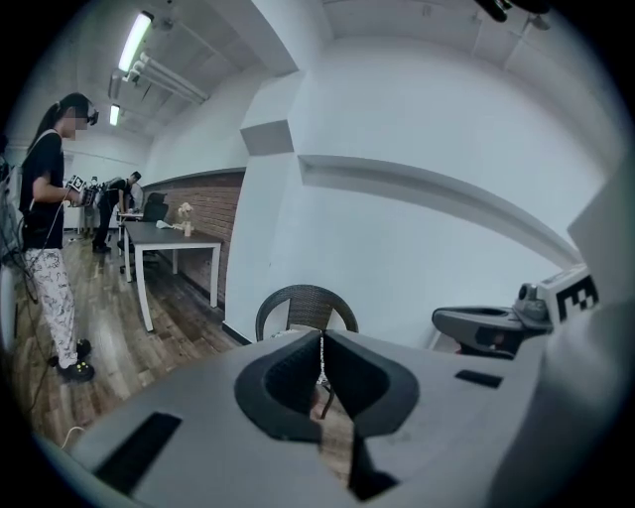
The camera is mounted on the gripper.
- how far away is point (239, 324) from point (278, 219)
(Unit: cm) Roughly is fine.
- 90 cm.
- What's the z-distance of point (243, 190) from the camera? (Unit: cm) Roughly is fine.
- 98 cm.
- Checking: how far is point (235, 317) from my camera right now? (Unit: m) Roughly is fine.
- 1.08 m.
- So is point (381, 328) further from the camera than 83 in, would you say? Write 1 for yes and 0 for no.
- 0
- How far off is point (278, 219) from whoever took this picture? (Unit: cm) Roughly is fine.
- 88 cm.
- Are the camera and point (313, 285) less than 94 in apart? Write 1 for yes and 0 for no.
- 1
